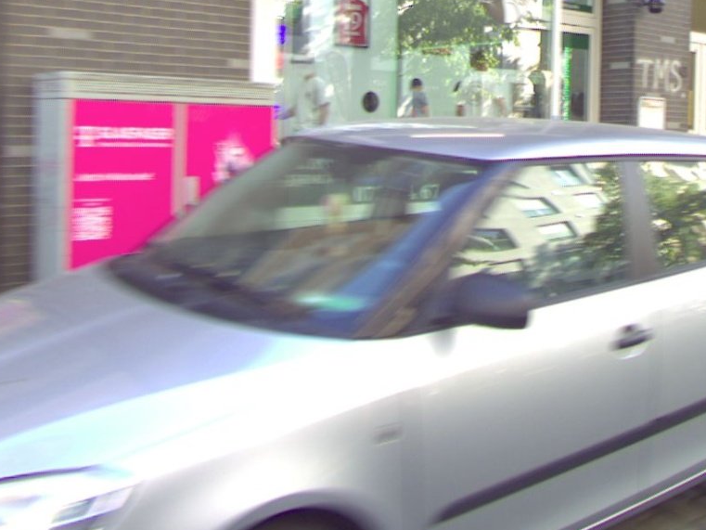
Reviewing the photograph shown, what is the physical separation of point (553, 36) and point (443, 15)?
14.7 ft

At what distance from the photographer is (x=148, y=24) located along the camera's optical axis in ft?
20.2

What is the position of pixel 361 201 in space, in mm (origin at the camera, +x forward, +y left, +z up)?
(2871, -29, 189)

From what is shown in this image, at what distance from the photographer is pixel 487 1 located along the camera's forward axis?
7865mm

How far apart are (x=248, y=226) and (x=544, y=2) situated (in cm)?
683

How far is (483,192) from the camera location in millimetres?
2681

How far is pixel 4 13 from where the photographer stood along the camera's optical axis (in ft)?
18.5

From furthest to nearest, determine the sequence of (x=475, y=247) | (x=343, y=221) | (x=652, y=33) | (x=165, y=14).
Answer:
(x=652, y=33) → (x=165, y=14) → (x=475, y=247) → (x=343, y=221)

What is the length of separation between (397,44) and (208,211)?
1075 centimetres

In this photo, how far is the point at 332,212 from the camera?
9.48 ft

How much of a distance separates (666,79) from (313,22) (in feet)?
17.1

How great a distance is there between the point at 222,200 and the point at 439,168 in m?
0.85

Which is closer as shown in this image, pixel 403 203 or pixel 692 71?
pixel 403 203

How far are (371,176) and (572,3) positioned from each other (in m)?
7.02

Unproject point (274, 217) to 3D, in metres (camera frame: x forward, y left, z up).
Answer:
(2.96, 0.24, 0.15)

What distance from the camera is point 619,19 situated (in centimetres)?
927

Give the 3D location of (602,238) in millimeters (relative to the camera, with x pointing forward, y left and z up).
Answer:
(4118, -1135, 113)

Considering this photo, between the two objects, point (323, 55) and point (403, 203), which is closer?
point (403, 203)

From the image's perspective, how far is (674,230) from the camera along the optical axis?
3.71 metres

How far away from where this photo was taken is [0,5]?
549cm

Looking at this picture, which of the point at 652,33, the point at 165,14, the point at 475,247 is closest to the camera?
the point at 475,247

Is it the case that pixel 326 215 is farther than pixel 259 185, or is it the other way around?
pixel 259 185

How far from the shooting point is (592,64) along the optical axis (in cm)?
935
